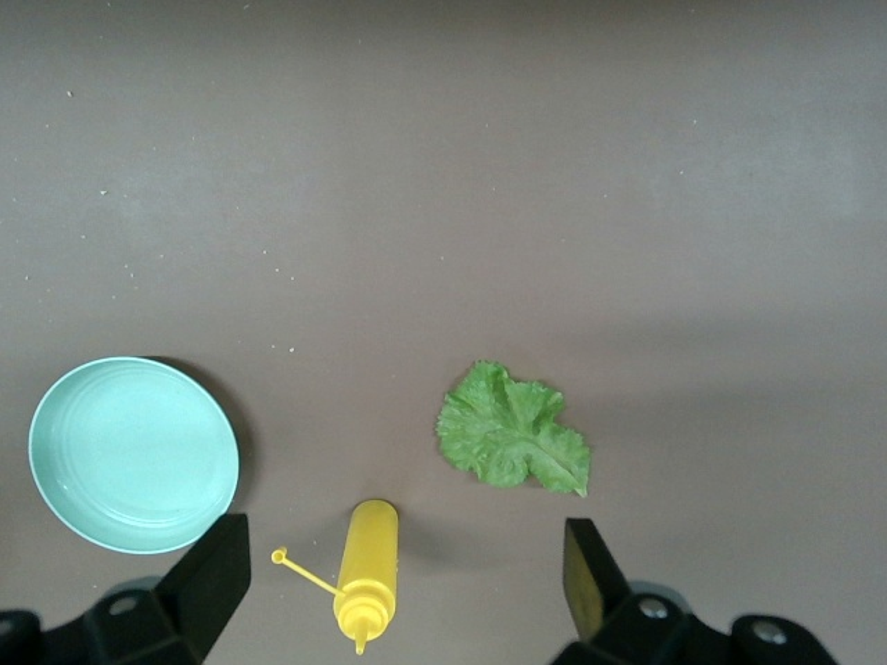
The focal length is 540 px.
move needed by the fingertips to reach the yellow squeeze bottle at x=365, y=601, gripper frame
Reply in plain English.
Answer: To get to the yellow squeeze bottle at x=365, y=601: 4.9 cm left, 16.7 cm down and 21.9 cm forward.
what is distance of the leaf to the camera
Tell me briefly.
Answer: Roughly 52.3 cm.
Should you shift left or right to be lined up with the leaf? Tell me briefly.
Answer: Looks like right.
